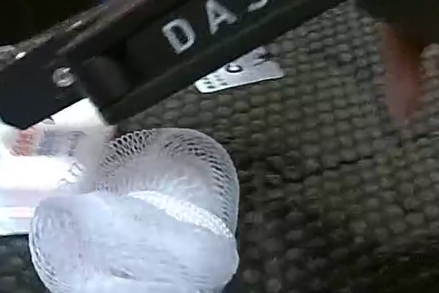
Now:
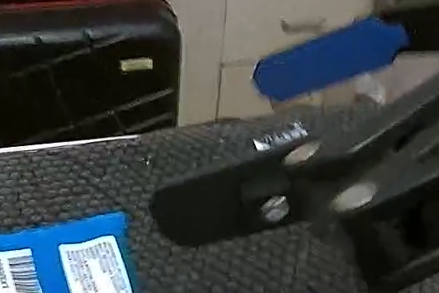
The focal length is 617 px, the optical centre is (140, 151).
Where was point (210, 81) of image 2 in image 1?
out of view
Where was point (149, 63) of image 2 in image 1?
out of view
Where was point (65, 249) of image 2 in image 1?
out of view
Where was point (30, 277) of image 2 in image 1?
out of view
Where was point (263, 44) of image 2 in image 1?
out of view
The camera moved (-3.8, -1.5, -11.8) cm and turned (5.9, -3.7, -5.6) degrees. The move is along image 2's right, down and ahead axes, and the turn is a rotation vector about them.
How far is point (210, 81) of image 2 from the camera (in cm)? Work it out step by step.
In image 1: out of view, so can't triangulate
Depth by eye ≈ 124.2 cm
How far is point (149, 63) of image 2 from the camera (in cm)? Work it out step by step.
In image 1: out of view, so can't triangulate
Depth by eye ≈ 91.5 cm
